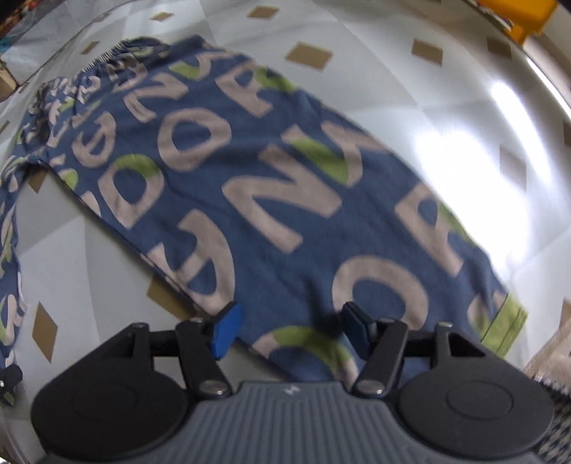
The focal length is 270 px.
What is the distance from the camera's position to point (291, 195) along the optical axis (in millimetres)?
189

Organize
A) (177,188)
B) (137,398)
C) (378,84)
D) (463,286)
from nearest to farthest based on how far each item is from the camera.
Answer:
(137,398)
(463,286)
(177,188)
(378,84)

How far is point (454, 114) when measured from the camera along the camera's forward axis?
22.3 centimetres

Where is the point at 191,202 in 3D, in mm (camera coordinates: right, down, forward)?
(-76, -33, 189)

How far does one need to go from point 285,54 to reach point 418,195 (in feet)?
0.677

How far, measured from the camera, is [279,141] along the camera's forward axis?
0.661ft

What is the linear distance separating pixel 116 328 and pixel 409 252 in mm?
226

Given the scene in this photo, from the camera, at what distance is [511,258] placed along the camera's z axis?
179mm

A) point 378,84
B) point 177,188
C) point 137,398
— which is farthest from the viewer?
point 378,84

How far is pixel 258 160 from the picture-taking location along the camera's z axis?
0.197 metres

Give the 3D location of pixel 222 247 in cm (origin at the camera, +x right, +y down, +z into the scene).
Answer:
(-4.8, 0.1, 18.0)

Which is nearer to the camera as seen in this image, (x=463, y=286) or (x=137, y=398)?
(x=137, y=398)

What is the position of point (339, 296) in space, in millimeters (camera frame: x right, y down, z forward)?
(31, 32, 169)

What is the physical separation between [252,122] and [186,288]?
144 mm

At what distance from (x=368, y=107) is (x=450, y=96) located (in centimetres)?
12.2

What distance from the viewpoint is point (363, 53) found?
247mm

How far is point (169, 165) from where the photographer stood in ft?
0.651

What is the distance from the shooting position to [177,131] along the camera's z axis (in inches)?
8.03

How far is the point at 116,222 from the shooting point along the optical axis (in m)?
0.185

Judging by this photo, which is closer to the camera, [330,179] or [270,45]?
[330,179]

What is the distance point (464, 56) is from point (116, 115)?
1.508 feet

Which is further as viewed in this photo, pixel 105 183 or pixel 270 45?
pixel 270 45

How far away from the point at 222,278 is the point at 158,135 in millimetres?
146
